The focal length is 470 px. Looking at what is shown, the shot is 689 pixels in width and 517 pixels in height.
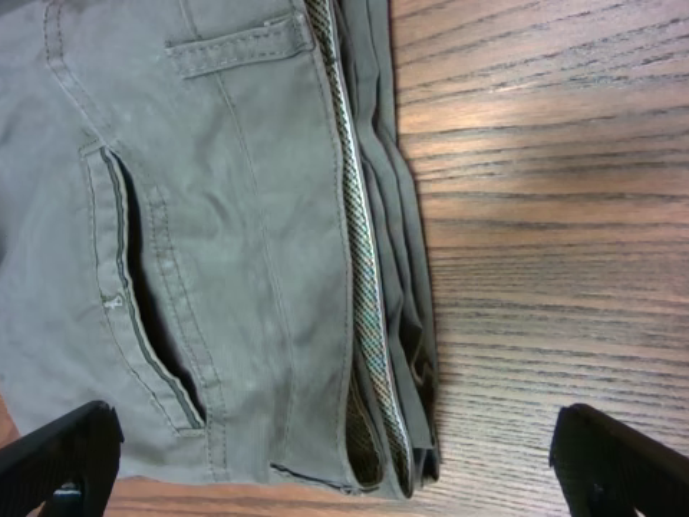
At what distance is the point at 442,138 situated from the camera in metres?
0.165

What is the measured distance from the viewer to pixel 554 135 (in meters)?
0.151

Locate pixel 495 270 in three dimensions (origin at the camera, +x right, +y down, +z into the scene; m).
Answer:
(0.054, 0.004, 0.168)

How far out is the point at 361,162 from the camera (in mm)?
157

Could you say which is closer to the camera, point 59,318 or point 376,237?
point 376,237

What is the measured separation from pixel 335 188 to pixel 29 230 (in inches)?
6.42

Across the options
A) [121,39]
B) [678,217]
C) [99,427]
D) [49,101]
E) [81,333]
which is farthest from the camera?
[81,333]

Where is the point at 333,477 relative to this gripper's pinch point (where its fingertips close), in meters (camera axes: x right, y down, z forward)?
(-0.002, 0.042, 0.068)

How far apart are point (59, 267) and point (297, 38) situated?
0.157 metres

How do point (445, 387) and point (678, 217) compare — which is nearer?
point (678, 217)

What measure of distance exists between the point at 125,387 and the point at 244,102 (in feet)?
0.482

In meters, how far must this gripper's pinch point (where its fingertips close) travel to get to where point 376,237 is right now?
0.080

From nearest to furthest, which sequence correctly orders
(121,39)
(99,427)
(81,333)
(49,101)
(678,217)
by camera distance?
(99,427)
(678,217)
(121,39)
(49,101)
(81,333)

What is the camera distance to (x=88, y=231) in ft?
0.673

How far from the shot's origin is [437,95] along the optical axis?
0.162 m

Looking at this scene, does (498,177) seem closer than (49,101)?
Yes

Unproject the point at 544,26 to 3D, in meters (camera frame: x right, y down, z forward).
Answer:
(0.062, -0.072, 0.145)

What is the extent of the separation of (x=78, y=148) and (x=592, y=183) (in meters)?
0.202

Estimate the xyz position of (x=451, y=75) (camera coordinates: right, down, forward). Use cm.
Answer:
(3.6, -6.2, 15.9)

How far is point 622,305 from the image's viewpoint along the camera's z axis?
0.154 meters

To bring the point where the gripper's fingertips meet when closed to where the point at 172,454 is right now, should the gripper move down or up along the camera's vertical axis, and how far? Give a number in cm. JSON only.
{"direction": "down", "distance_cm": 5.9}

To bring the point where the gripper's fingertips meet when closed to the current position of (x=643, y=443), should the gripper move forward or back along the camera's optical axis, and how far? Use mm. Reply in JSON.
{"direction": "back", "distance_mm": 21}

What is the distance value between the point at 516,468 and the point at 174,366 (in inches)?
5.89

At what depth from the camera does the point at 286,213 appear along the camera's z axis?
0.169 m

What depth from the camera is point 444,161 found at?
16.6 cm

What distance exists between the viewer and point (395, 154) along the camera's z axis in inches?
6.61

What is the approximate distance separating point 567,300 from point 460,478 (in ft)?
0.288
